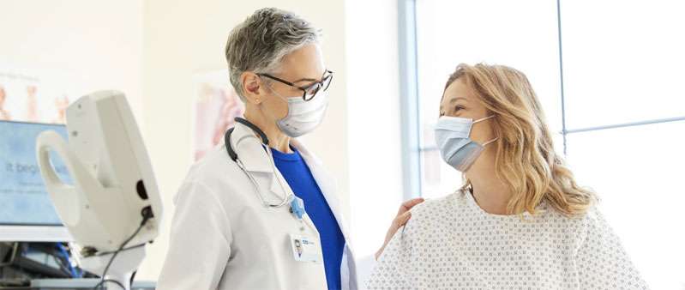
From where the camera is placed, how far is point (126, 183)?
1.71 meters

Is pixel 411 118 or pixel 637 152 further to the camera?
pixel 411 118

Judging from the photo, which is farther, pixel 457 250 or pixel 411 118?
pixel 411 118

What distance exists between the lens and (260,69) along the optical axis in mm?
1670

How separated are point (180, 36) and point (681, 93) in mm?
2652

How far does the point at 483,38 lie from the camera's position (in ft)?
12.3

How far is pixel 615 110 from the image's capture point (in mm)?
3307

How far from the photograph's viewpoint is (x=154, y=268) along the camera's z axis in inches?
175

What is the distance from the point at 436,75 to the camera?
393cm

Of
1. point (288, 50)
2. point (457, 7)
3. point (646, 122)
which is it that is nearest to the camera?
point (288, 50)

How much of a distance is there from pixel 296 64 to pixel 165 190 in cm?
289

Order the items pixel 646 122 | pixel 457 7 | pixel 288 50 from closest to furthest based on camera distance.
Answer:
pixel 288 50 → pixel 646 122 → pixel 457 7

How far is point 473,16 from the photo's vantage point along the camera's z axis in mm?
3781

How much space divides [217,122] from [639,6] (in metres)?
2.20

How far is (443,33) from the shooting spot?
391 cm

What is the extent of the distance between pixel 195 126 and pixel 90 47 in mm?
720

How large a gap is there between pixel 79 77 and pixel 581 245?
313 cm

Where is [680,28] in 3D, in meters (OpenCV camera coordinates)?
(1.35, -0.47, 3.12)

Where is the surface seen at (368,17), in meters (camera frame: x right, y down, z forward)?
(0.13, -0.64, 3.88)

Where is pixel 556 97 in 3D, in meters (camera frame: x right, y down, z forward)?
(0.95, -0.21, 3.46)

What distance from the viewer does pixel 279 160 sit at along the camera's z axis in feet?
5.79

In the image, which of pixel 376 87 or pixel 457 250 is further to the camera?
pixel 376 87

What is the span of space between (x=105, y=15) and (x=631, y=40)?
111 inches
